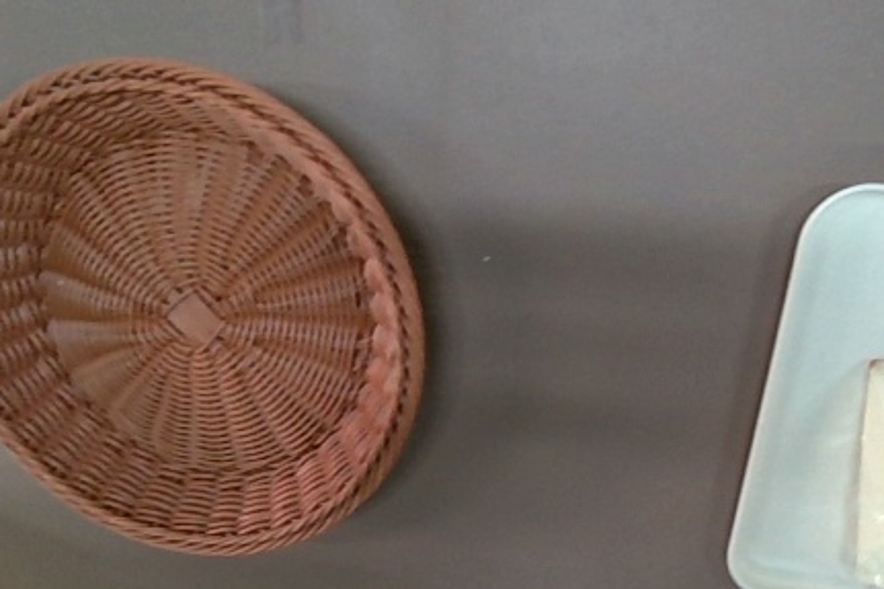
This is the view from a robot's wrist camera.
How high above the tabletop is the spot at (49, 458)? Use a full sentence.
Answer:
Measured up from the tabletop, the spot at (49, 458) is at 4.9 cm.
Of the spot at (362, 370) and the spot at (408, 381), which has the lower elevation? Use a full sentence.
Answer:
Of the spot at (362, 370) and the spot at (408, 381), the spot at (362, 370) is lower.
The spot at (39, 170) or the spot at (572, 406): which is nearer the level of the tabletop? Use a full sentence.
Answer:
Of the spot at (39, 170) and the spot at (572, 406), the spot at (572, 406) is lower.
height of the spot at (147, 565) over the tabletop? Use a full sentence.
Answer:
The spot at (147, 565) is 0.0 cm above the tabletop.
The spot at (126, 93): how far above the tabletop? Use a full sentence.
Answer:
The spot at (126, 93) is 4.7 cm above the tabletop.
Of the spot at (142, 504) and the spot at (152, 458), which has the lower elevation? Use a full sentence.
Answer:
The one that's lower is the spot at (152, 458).
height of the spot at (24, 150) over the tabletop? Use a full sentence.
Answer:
The spot at (24, 150) is 4.2 cm above the tabletop.
